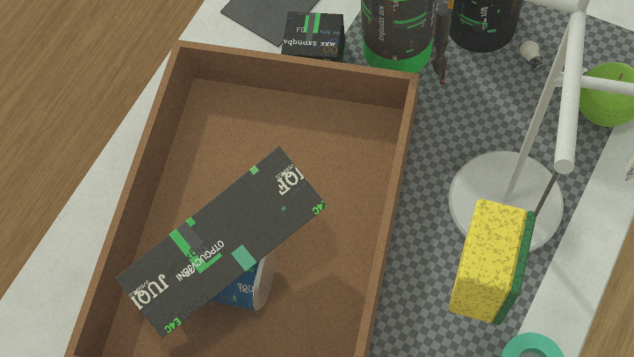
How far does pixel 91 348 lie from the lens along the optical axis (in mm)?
795

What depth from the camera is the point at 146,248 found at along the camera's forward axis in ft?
2.864

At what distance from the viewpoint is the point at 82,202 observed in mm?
908

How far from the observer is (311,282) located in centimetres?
83.9

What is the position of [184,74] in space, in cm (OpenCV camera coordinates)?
(-16.7, -13.1, 93.1)

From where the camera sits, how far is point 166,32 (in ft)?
4.381

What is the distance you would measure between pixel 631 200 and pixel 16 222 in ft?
2.907

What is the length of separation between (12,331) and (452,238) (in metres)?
0.518

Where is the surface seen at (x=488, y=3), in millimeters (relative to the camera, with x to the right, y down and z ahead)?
(197, -201, 856)

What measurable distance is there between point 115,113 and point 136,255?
488 millimetres

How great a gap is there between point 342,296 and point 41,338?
13.74 inches

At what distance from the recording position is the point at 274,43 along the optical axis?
97.7 centimetres

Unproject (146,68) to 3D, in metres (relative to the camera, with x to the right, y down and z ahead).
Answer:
(-0.307, -0.198, 1.322)

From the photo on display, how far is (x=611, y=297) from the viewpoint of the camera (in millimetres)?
1730

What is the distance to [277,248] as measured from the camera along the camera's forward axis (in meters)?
0.859

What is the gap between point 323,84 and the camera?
2.980 feet

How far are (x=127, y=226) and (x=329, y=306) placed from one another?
9.67 inches

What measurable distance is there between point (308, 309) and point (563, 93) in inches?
17.56
